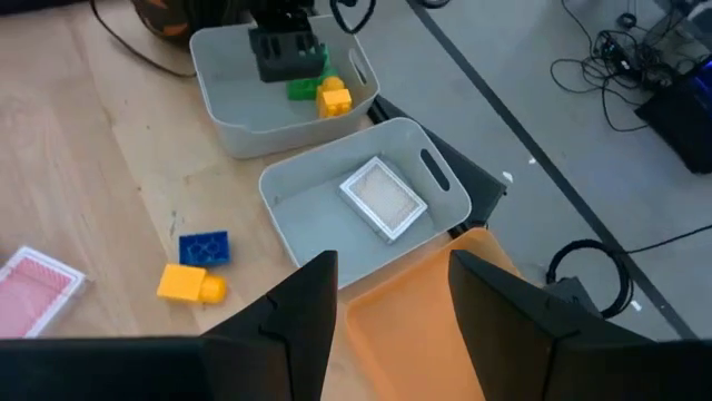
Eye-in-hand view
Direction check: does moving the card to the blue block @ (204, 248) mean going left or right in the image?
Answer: right
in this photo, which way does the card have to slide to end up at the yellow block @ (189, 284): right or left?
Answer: right
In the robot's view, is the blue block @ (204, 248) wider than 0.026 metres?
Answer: yes
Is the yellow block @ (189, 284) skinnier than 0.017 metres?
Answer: no
